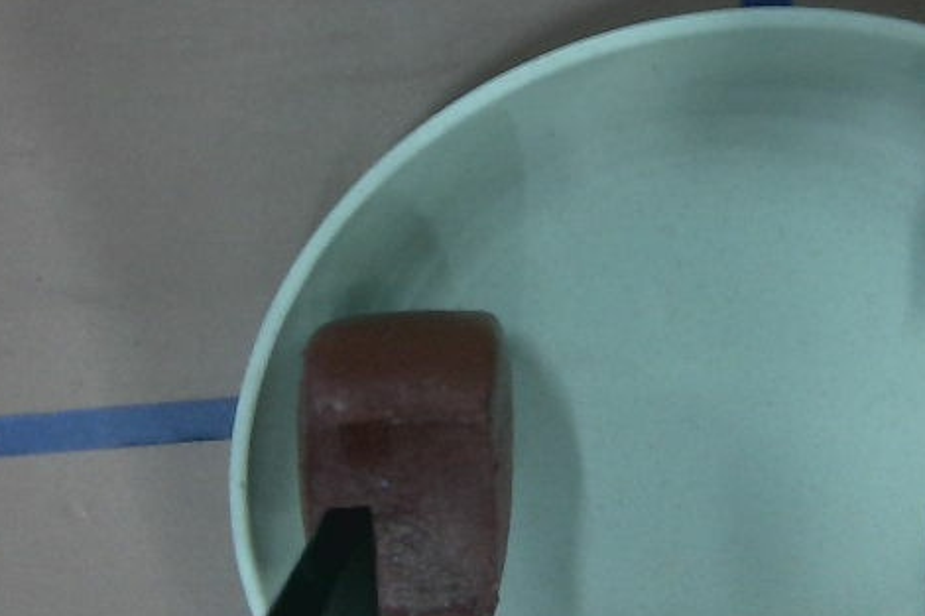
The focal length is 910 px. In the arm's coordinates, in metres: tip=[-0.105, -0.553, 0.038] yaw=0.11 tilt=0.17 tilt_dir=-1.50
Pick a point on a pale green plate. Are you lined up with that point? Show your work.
Pale green plate: at (821, 270)
Where the gripper would land: (634, 418)
Offset right in the image ≈ 0.038 m
Offset up in the image ≈ 0.034 m
Image right, in the arm's axes = (cos(yaw), sin(yaw)) = (cos(0.11), sin(0.11)) = (0.994, 0.110)
Image up, in the arm's axes = (-sin(yaw), cos(yaw)) = (-0.110, 0.994)
Move = offset right × image right + offset up × image up = 0.038 × (0.994, 0.110) + 0.034 × (-0.110, 0.994) = (0.034, 0.038) m
Goal = tip + move = (-0.105, -0.553) + (0.034, 0.038) = (-0.071, -0.515) m
Length of the move = √(0.034² + 0.038²) = 0.051 m
Lined up (within 0.02 m)? 0.051 ≥ 0.02, so no
